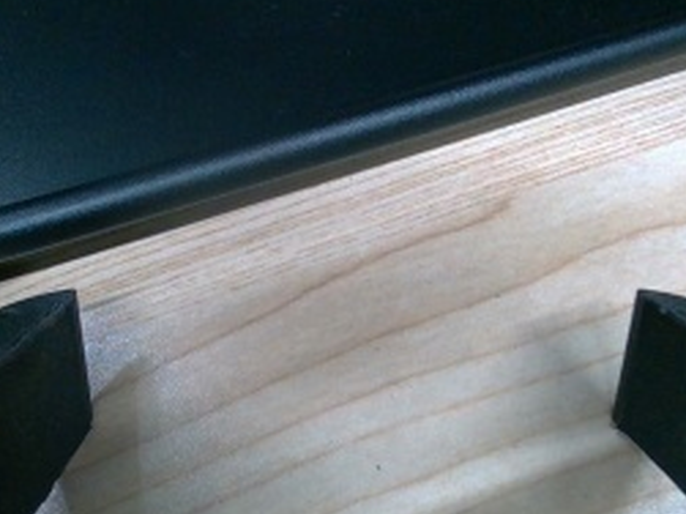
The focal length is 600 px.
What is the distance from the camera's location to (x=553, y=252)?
0.406 ft

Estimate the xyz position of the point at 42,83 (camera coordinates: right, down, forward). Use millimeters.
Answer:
(-66, -38, 127)

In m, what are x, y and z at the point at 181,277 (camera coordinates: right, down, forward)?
(-0.032, 0.004, 0.116)

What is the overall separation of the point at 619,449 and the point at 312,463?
53mm

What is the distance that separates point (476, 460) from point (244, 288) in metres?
0.053

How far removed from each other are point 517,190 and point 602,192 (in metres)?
0.018

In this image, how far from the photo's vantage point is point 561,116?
140 mm

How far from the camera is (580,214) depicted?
12.8 cm

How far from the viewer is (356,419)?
10.6 centimetres

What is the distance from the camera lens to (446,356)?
113mm

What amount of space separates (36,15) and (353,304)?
102mm

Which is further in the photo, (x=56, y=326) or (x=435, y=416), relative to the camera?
(x=435, y=416)

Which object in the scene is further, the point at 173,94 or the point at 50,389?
the point at 173,94

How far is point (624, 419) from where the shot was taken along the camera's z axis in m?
0.091

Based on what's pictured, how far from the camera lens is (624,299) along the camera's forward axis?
0.120m

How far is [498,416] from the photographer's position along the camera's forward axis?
4.26 inches

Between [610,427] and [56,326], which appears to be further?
[610,427]

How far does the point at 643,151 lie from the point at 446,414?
0.076m

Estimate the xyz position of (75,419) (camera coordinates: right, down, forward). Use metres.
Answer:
(-0.039, 0.024, 0.082)

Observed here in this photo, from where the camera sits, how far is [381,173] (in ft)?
0.426

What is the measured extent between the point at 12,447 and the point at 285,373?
0.052 metres
